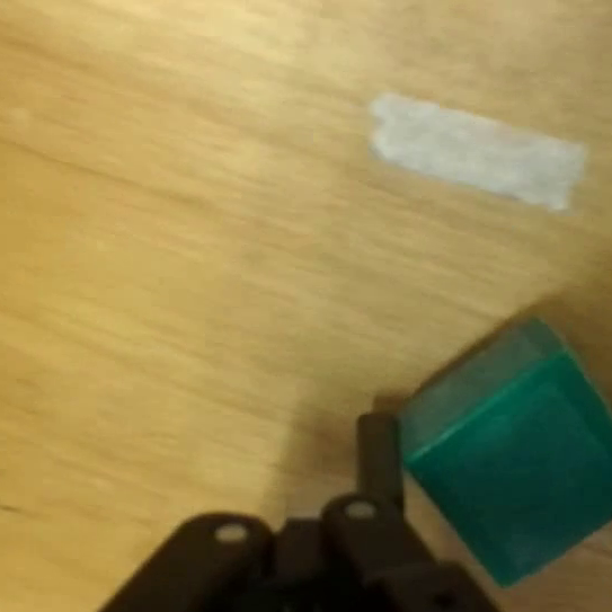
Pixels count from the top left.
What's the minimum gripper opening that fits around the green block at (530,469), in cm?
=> 3.5 centimetres.
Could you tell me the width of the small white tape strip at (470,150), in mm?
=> 13 millimetres.
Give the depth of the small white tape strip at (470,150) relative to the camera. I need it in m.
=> 0.160 metres.
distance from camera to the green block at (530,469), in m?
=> 0.147 metres.
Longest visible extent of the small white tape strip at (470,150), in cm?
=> 4.0 centimetres.
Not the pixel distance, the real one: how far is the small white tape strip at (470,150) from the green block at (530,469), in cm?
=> 6.3 centimetres.
